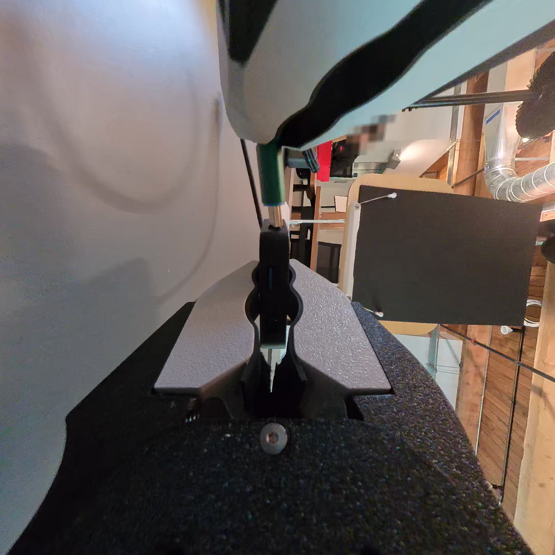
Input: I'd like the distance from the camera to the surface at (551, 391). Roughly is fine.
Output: 245 cm.
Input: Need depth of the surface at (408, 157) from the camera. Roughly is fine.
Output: 487 cm.
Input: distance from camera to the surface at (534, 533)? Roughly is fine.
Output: 252 cm.
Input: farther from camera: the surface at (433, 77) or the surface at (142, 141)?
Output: The surface at (142, 141).
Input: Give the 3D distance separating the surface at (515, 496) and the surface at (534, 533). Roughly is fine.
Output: 51 cm.
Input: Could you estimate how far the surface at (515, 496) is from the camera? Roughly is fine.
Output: 296 cm.
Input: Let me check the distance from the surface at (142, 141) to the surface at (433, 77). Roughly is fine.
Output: 13 cm.
